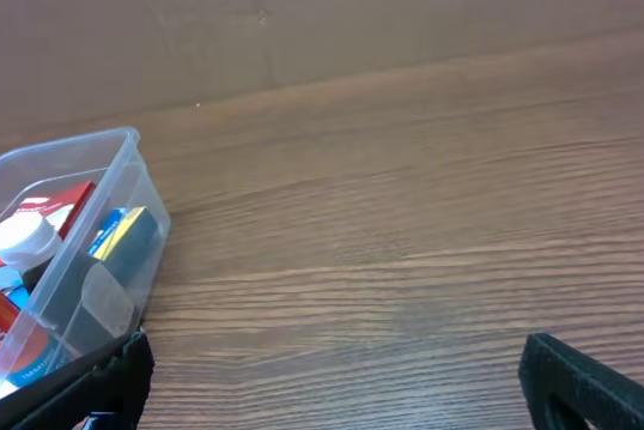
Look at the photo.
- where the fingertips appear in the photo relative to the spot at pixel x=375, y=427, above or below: Above.
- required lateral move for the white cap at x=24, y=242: Left.
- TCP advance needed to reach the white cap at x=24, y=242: 11.8 centimeters.
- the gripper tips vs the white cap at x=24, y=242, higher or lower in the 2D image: Lower.
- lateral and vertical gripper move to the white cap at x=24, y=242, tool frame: 17.4 centimeters left and 3.4 centimeters down.
